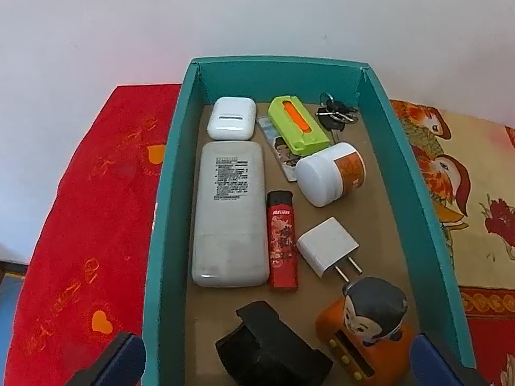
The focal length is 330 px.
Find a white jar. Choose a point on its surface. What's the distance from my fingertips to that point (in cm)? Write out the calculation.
Where the fingertips would meet: at (278, 322), depth ~ 13.1 cm
White jar: at (332, 172), depth ~ 25.9 cm
Ahead = object depth - fingertip depth = 25.9 - 13.1 = 12.8 cm
Right of the fingertips ~ 4.4 cm
Down from the fingertips ~ -8.8 cm
Distance = sqrt(ahead**2 + right**2 + down**2) = sqrt(12.8**2 + 4.4**2 + (-8.8)**2) = 16.1 cm
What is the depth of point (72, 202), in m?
0.272
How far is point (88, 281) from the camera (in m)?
0.232
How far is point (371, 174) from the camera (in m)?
0.306
